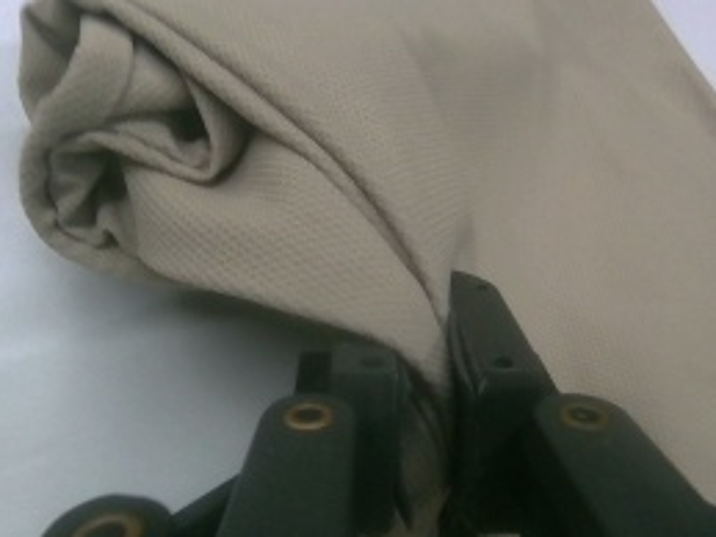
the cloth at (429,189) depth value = 96 millimetres.
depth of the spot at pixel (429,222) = 94 millimetres.
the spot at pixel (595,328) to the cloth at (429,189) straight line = 57 millimetres.
